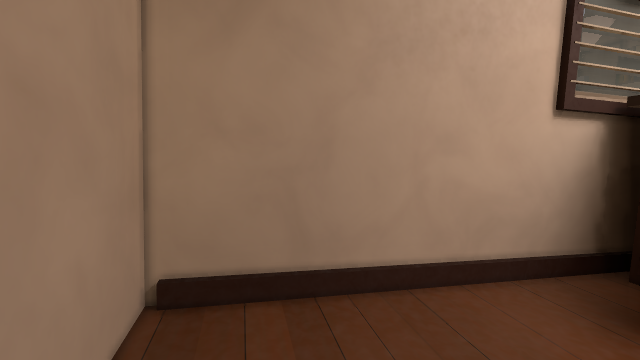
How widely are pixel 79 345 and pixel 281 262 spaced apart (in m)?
0.682

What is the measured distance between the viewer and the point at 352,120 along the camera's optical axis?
1261 mm

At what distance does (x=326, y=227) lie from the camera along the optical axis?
4.186 feet

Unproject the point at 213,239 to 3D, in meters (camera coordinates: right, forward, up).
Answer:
(-0.409, 1.168, -0.228)

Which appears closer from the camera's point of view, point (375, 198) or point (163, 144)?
point (163, 144)

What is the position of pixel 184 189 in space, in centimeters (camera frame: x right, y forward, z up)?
(-50.1, 112.5, -3.5)

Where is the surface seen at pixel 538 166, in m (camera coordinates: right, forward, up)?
(1.093, 1.523, 0.068)

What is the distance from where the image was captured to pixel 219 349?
901 millimetres

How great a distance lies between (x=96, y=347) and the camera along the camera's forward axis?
0.753 m

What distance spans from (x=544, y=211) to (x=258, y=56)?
1.572m

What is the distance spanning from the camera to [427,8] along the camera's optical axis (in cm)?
129.6

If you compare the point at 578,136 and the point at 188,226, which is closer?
the point at 188,226

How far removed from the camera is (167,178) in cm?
110.8

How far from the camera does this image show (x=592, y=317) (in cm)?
117.2

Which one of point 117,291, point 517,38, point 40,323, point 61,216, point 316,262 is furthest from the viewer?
point 517,38

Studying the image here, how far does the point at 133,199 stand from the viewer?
0.994 meters

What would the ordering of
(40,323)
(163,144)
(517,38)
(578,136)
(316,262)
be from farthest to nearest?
1. (578,136)
2. (517,38)
3. (316,262)
4. (163,144)
5. (40,323)

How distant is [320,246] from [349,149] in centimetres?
42.4

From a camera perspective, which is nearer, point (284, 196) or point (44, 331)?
point (44, 331)

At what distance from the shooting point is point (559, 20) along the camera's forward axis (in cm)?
147.1

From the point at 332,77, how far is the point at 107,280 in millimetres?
1005

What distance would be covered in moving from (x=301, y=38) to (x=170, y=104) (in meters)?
0.547

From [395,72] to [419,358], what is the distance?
1056 millimetres
